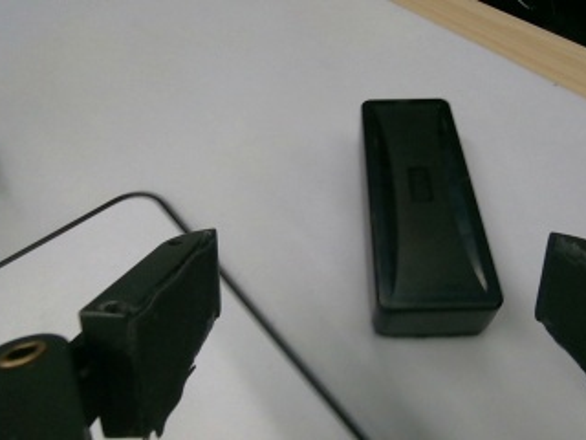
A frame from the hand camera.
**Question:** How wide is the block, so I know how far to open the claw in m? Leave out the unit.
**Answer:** 0.046

